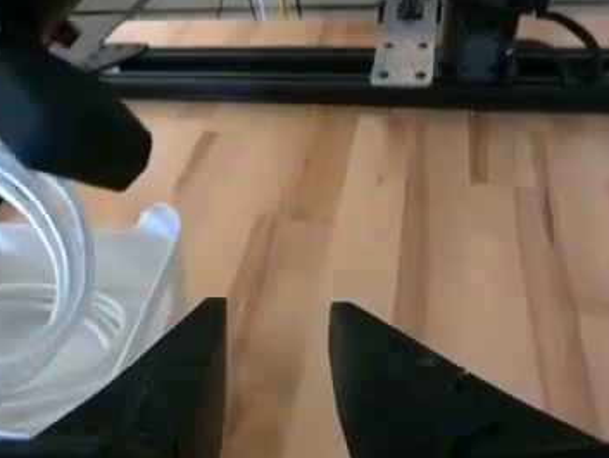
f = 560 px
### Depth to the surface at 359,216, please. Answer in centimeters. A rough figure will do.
40 cm

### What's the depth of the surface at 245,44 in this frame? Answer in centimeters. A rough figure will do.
57 cm

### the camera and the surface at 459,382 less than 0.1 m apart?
yes

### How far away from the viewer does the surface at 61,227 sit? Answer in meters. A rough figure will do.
0.25 m

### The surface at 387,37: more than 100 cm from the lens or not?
no

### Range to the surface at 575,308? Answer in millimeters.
334 mm

